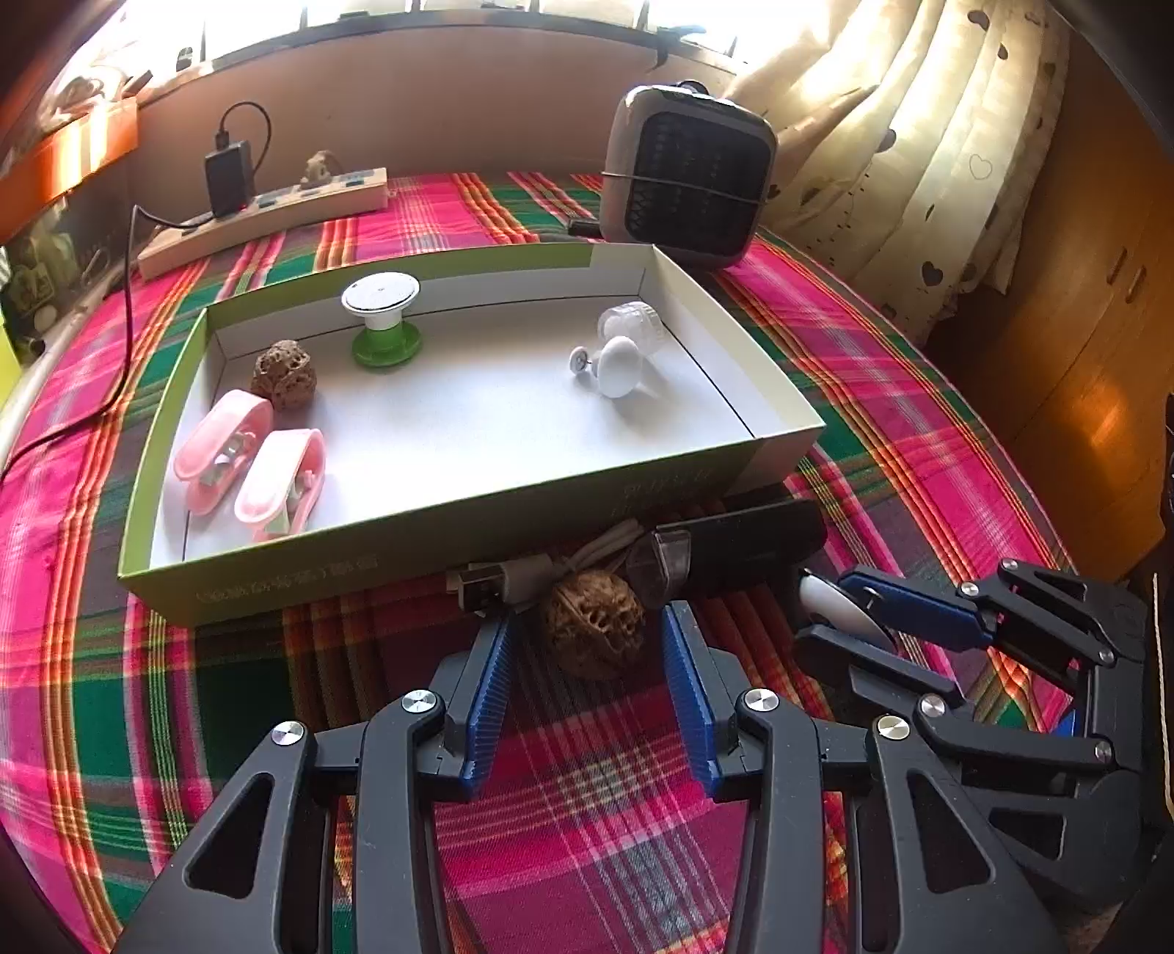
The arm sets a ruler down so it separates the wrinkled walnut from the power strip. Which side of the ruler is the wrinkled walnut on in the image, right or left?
Right.
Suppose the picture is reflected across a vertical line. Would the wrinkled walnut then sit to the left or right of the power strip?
Left.
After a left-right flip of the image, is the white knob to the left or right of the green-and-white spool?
Left.
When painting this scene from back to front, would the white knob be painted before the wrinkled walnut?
Yes.
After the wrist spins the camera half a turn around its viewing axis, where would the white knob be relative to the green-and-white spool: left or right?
Left.
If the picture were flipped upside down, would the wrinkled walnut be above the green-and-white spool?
Yes.
